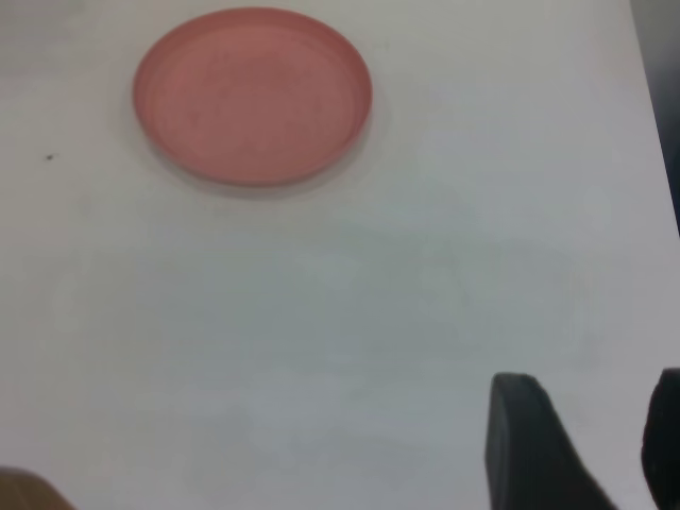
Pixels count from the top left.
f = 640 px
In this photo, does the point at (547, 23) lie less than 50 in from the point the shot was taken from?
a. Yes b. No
a
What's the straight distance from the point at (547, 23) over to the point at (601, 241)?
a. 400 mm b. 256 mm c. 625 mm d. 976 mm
b
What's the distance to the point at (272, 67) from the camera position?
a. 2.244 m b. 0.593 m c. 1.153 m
b
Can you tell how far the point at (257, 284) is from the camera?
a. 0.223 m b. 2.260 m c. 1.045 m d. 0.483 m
d
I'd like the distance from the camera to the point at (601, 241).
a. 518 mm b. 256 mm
a
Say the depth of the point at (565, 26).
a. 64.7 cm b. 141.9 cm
a
